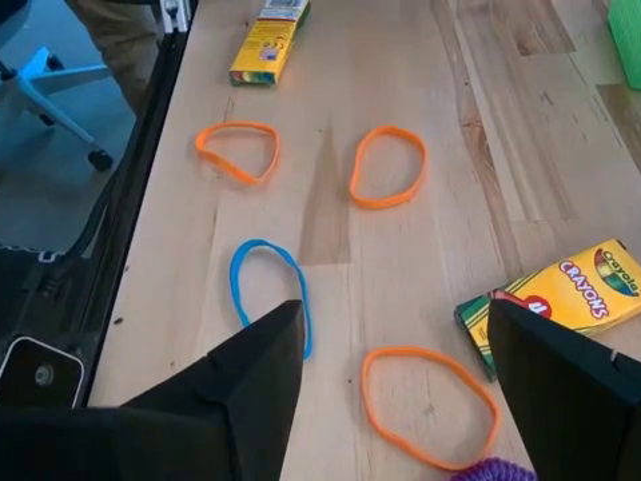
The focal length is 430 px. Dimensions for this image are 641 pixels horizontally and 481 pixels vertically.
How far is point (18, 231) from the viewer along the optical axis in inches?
55.71

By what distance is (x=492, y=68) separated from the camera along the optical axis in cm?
31.6

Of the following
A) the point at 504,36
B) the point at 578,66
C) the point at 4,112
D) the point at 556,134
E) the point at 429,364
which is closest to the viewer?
the point at 429,364

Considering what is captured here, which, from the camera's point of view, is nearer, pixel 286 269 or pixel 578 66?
pixel 286 269

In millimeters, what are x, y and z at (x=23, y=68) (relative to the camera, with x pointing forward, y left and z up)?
(1588, 1022, 594)

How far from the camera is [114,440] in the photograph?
0.121 ft

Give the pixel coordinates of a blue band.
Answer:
[269,282]

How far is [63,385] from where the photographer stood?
0.208 m

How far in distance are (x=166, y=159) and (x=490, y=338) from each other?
0.267 meters

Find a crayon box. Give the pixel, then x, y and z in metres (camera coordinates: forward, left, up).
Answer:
(562,299), at (0.201, -0.119, -0.029)

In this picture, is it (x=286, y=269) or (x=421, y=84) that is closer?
(x=286, y=269)

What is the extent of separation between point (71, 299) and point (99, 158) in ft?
4.722

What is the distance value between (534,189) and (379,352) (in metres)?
0.140

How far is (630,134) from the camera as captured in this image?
265mm

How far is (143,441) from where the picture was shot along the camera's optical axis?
0.041 metres

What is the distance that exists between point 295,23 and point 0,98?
1.849 metres

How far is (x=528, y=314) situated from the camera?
0.090m

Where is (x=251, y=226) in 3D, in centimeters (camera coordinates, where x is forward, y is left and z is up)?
(26.8, 4.1, 0.9)

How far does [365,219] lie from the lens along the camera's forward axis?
259 millimetres
